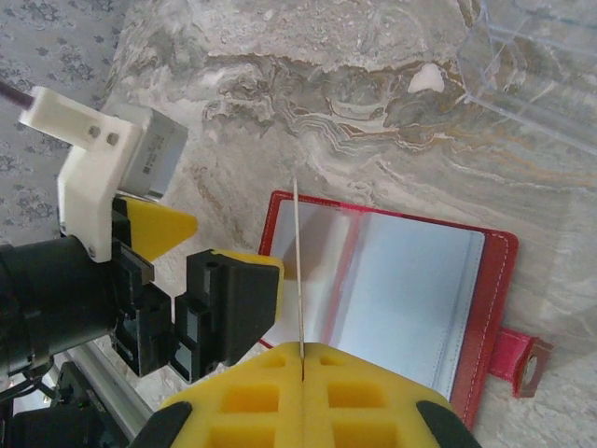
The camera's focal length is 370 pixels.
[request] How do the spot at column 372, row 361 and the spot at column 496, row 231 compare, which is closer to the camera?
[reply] The spot at column 496, row 231
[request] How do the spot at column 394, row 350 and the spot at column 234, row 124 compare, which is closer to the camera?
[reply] The spot at column 394, row 350
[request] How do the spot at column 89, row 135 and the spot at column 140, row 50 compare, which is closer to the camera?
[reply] The spot at column 89, row 135
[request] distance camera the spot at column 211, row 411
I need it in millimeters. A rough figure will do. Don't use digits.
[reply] Sixty-two millimetres
